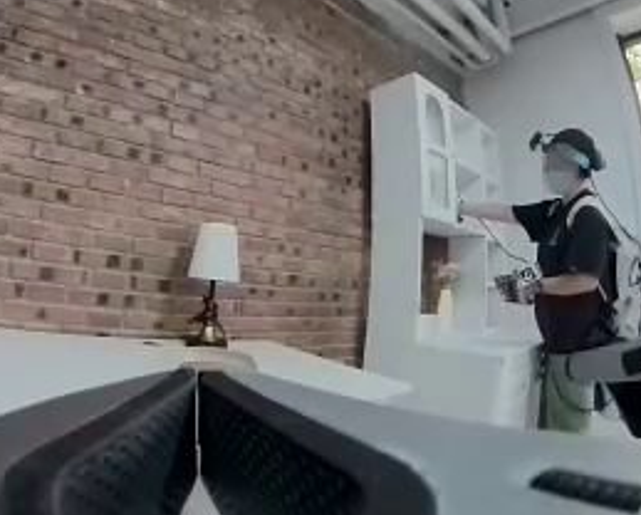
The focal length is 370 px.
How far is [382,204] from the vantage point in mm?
1718

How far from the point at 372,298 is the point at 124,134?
1.223 meters

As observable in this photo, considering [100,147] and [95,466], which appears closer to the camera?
[95,466]

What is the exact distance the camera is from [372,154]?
1882mm

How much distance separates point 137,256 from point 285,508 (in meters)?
1.104

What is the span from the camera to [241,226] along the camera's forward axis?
1322mm

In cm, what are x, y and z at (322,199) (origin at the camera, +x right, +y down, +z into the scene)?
(1.6, -24.6, 162.4)

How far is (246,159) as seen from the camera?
133.4 cm

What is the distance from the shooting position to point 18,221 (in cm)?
77.9

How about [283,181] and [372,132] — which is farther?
[372,132]

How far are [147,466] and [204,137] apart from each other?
126.7 cm

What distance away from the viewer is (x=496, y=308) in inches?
89.01

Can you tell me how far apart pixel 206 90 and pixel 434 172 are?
3.443 ft

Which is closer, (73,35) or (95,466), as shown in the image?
(95,466)

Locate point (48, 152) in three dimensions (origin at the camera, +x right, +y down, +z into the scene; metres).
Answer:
(-0.750, -0.285, 0.825)

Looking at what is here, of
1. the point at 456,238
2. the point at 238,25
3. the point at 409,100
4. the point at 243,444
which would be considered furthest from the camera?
the point at 456,238

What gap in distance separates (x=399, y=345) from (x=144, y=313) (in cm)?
101.8

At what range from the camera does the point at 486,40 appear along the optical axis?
239.5cm

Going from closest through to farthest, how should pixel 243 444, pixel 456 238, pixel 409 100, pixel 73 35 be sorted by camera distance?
pixel 243 444
pixel 73 35
pixel 409 100
pixel 456 238

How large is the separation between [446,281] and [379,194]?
66.1 centimetres

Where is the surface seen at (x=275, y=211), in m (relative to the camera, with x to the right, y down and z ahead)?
(-0.166, -0.174, 1.436)

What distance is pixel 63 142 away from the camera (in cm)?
85.4

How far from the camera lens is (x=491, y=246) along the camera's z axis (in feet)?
7.065
